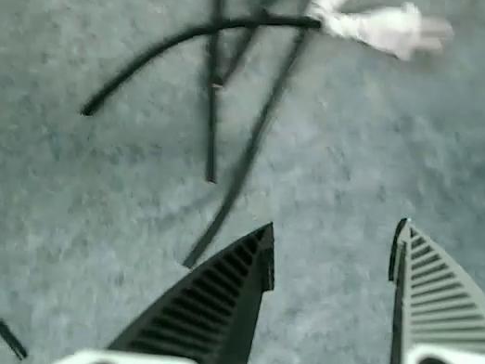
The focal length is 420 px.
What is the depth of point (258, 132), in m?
0.199
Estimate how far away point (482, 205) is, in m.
0.198
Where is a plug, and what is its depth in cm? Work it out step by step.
Pixel: (396, 32)
Edges: (379, 50), (393, 7)
Size in the image = √((393 - 379)² + (50 - 7)²) = 45 px
Real size ≈ 2.1 cm
Distance from the camera = focal length · real size / size in the image = 420 · 2.1 / 45 = 19.6 cm
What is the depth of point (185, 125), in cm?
20.0
